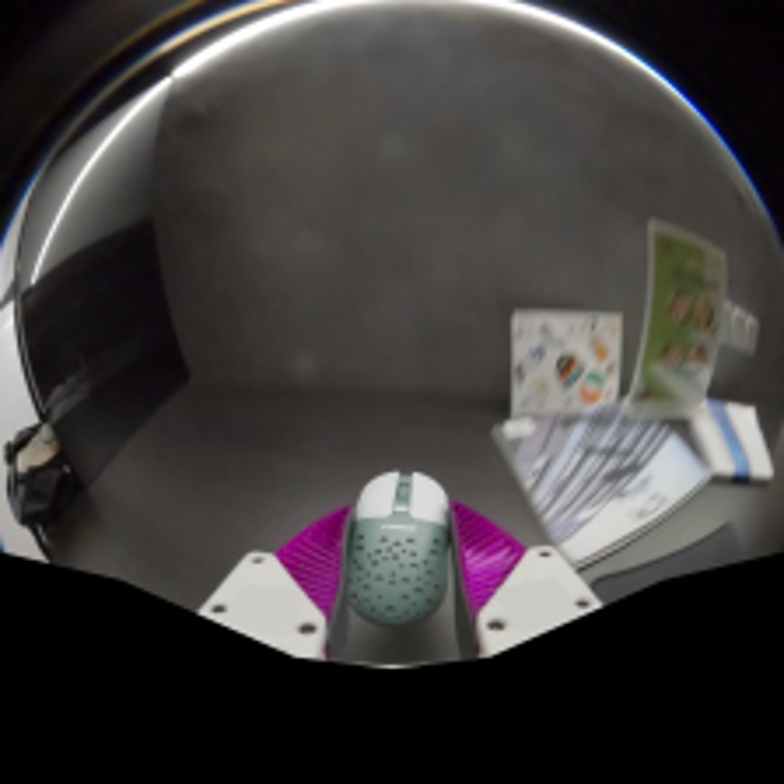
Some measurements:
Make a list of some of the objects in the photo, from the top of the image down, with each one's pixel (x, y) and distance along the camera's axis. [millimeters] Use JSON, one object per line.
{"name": "white patterned card", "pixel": [561, 362], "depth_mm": 408}
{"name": "magazine", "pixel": [600, 481], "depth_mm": 292}

